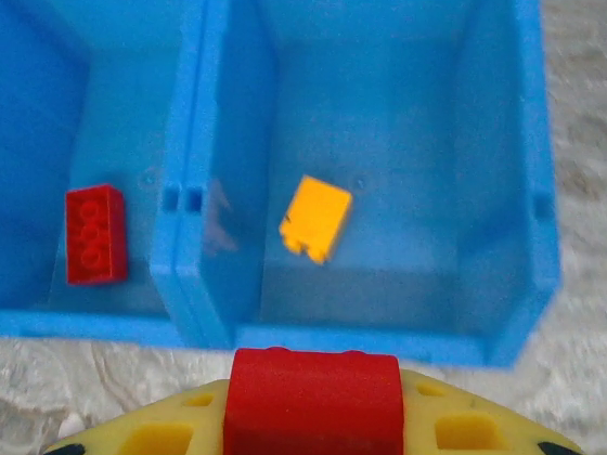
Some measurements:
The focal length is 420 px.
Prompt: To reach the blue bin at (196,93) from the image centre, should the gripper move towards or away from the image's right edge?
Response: away from

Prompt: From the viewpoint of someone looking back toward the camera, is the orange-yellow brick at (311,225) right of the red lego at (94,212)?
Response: no

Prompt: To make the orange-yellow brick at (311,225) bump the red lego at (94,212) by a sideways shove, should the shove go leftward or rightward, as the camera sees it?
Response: leftward

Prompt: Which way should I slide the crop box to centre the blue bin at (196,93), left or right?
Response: left

